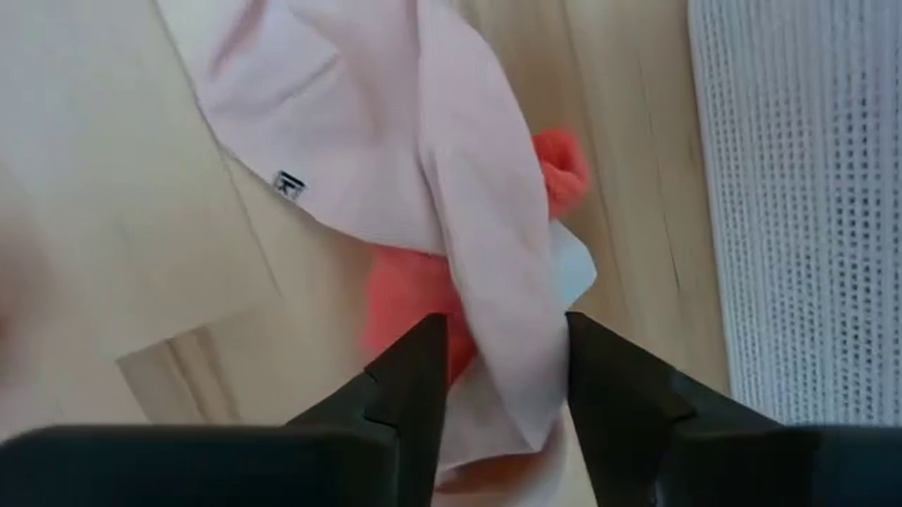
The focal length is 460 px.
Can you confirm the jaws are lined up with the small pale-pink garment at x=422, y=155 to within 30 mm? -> no
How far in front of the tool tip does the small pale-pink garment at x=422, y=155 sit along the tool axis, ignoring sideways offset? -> It's 6 mm.
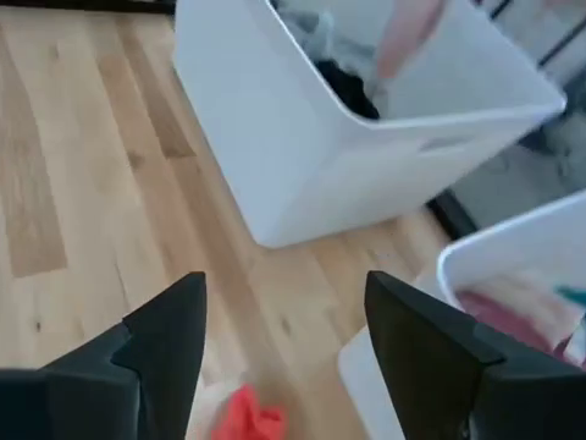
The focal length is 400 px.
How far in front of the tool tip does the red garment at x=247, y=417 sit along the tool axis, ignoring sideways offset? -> It's 150 mm.
